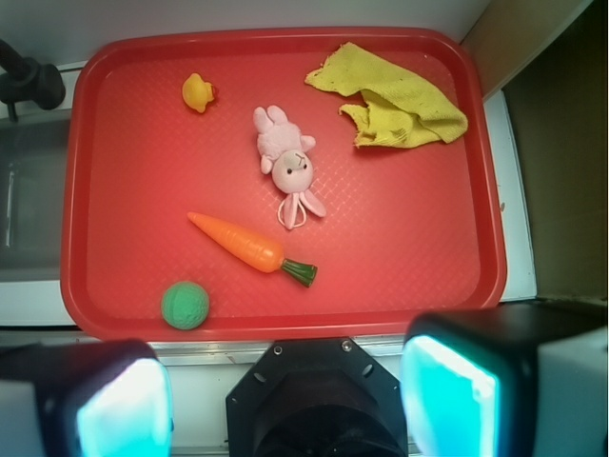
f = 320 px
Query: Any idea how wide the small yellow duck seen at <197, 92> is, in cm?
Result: 3.0 centimeters
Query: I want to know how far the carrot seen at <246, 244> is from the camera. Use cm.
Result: 26.7 centimeters
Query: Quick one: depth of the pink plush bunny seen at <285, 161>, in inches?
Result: 10.4 inches
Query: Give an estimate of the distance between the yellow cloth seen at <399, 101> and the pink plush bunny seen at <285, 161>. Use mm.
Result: 126 millimeters
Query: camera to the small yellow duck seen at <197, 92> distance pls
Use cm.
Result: 28.7 centimeters
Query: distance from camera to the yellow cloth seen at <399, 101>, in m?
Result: 0.290 meters
